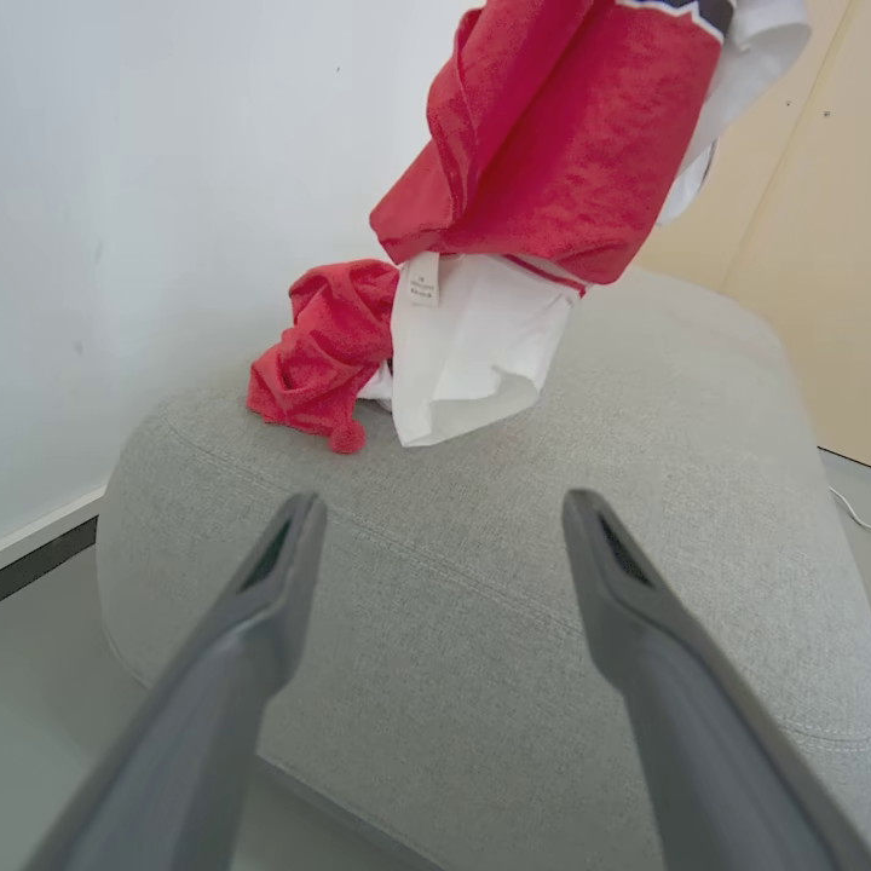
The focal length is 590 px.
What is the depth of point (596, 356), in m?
0.577
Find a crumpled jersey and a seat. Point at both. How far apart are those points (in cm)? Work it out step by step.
Crumpled jersey: pixel (315, 356), depth ~ 37.5 cm
Seat: pixel (502, 605), depth ~ 34.4 cm
Difference in the image plane ~ 19.0 cm
Depth difference = 37.5 - 34.4 = 3.1 cm
Distance = sqrt(difference in the image plane**2 + depth difference**2) = sqrt(19.0**2 + 3.1**2) = 19.3 cm
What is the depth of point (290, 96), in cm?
73.0
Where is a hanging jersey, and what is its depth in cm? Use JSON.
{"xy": [551, 159], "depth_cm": 24.7}
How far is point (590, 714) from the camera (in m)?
0.327
